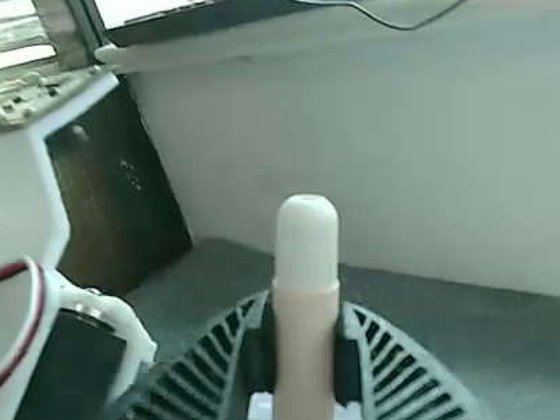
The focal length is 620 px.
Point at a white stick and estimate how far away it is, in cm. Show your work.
Location: (304, 282)
Endpoints: (277, 361), (332, 361)
Size in pixels = 332 - 277 = 55 px
Physical size: about 1.1 cm
Depth = focal length * physical size / size in pixels = 620 * 1.1 / 55 = 12.4 cm
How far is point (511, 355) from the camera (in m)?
0.49
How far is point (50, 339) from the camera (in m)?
0.18
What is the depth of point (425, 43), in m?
0.50
